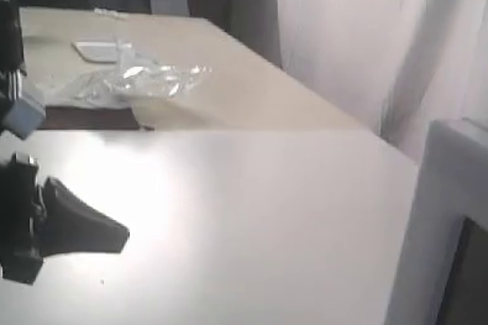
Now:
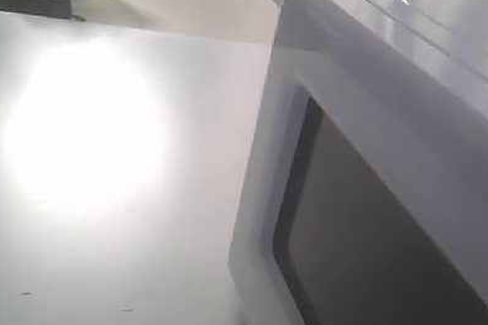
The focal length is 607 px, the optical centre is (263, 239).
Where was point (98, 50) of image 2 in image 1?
[173, 156]
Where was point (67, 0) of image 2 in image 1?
[129, 111]
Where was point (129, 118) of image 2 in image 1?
[227, 220]
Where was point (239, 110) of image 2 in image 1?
[314, 198]
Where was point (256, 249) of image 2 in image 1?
out of view
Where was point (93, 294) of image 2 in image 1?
out of view
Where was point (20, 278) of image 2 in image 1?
out of view
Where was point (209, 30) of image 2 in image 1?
[262, 123]
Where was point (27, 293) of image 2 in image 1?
out of view
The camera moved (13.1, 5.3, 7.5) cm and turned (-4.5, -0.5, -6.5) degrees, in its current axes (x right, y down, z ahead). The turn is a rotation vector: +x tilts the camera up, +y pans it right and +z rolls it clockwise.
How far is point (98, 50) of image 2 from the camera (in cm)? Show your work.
Same point in image 1: (173, 156)
Lens distortion: small
Without the rotation = (173, 156) rotated by (4.5, 0.5, 6.5) degrees = (190, 97)
Parallax in x = 190 - 98 = 92 px
Pixels from centre = 190 - 263 = -73 px
Depth = (focal length × move right - pixels from centre × move ahead) / parallax = (607 × 13.1 - (-73) × 7.5) / 92 = (7951.7 - (-547.5)) / 92 = 8499.2 / 92 = 92.4 cm
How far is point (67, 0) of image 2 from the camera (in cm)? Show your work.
Same point in image 1: (129, 111)
Lens distortion: small
Without the rotation = (129, 111) rotated by (4.5, 0.5, 6.5) degrees = (150, 46)
Parallax in x = 150 - 67 = 83 px
Pixels from centre = 150 - 263 = -113 px
Depth = (focal length × move right - pixels from centre × move ahead) / parallax = (607 × 13.1 - (-113) × 7.5) / 83 = (7951.7 - (-847.5)) / 83 = 8799.2 / 83 = 106.0 cm
